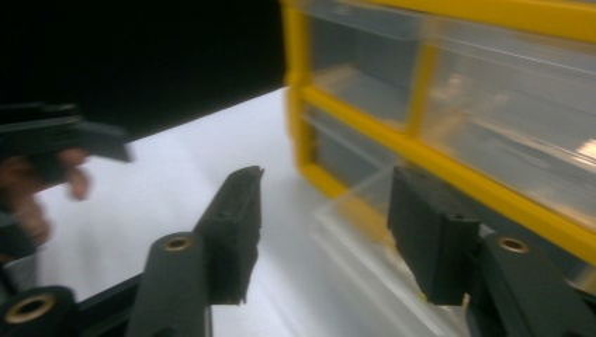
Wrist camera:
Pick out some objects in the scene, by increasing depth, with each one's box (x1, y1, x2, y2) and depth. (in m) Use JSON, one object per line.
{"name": "clear plastic drawer", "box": [422, 21, 596, 230], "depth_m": 0.154}
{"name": "clear plastic drawer", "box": [312, 168, 469, 337], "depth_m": 0.154}
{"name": "yellow drawer cabinet", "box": [283, 0, 596, 265], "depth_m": 0.162}
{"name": "clear plastic drawer", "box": [302, 0, 422, 128], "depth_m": 0.225}

